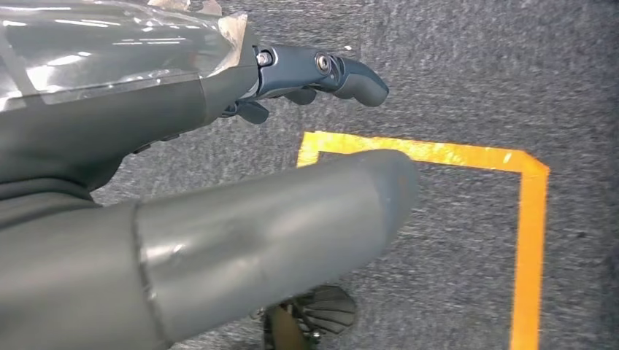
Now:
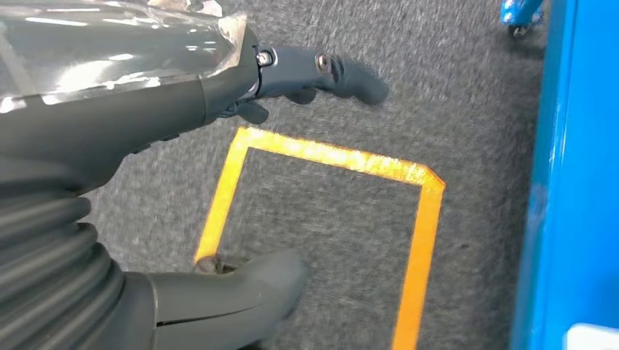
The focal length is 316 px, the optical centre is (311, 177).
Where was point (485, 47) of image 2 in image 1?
[581, 1]
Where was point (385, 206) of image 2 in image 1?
[482, 199]
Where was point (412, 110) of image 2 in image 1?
[499, 88]
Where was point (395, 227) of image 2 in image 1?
[497, 222]
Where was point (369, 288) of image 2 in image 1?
[476, 289]
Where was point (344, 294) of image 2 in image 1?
[449, 298]
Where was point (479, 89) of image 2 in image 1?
[579, 53]
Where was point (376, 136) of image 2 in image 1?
[461, 123]
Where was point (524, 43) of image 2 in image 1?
out of view
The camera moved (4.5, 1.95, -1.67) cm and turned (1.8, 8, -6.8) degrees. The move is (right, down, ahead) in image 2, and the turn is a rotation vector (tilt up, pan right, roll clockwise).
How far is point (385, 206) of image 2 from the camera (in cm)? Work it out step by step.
Same point in image 1: (482, 199)
Lens distortion: small
Without the rotation = (482, 199) rotated by (-1.8, -8, 6.8) degrees = (425, 224)
Shift in x = 425 - 385 = 40 px
Pixels from centre = 425 - 311 = 114 px
Depth = (focal length · move right - pixels from centre · move ahead) / shift = (316 · 4.5 - 114 · (-1.67)) / 40 = (1422 - (-190.38)) / 40 = 1612.38 / 40 = 40.3 cm
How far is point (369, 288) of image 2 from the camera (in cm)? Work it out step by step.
Same point in image 1: (476, 289)
Lens distortion: small
Without the rotation = (476, 289) rotated by (-1.8, -8, 6.8) degrees = (411, 309)
Shift in x = 411 - 369 = 42 px
Pixels from centre = 411 - 311 = 100 px
Depth = (focal length · move right - pixels from centre · move ahead) / shift = (316 · 4.5 - 100 · (-1.67)) / 42 = (1422 - (-167)) / 42 = 1589 / 42 = 37.8 cm
